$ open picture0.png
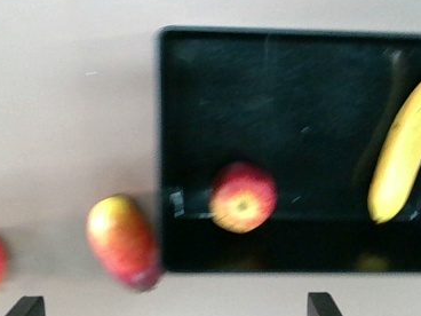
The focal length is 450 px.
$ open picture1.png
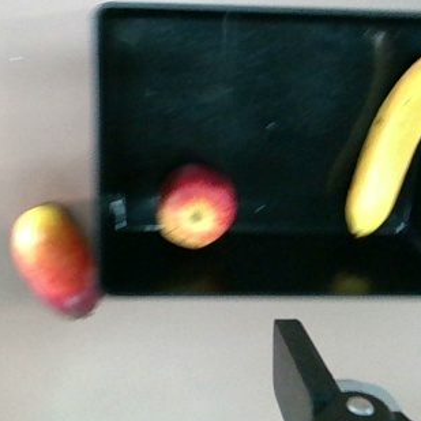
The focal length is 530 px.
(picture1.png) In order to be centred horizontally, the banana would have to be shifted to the left.
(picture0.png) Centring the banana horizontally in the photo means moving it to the left.
